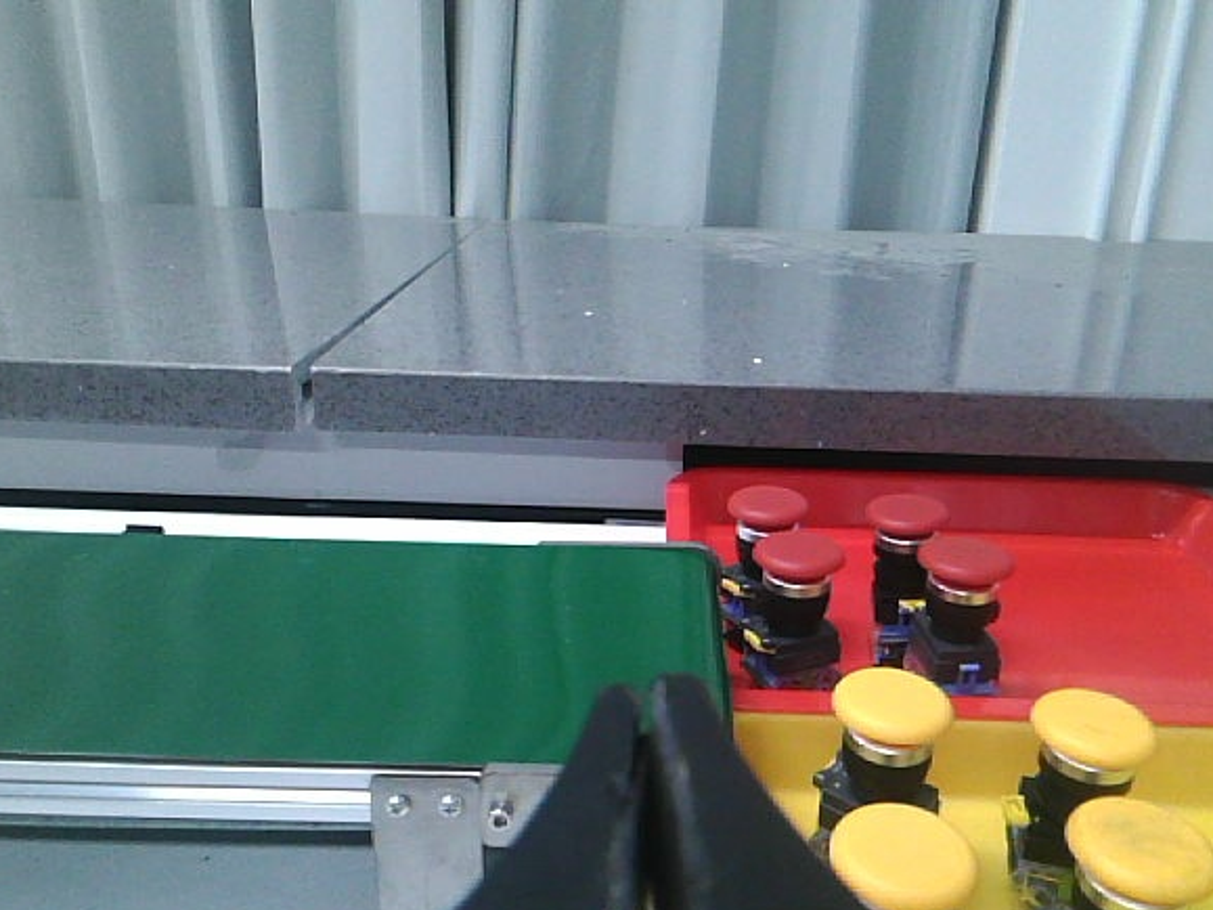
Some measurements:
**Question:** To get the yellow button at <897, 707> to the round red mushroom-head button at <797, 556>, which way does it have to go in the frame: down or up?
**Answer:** up

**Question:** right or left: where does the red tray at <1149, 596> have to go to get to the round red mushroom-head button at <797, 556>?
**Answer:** left

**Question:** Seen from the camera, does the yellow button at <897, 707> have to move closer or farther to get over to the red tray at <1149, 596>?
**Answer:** farther

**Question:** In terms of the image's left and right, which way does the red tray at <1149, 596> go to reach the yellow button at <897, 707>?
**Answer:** left

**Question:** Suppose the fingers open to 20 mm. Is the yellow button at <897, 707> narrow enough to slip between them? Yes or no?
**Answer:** no

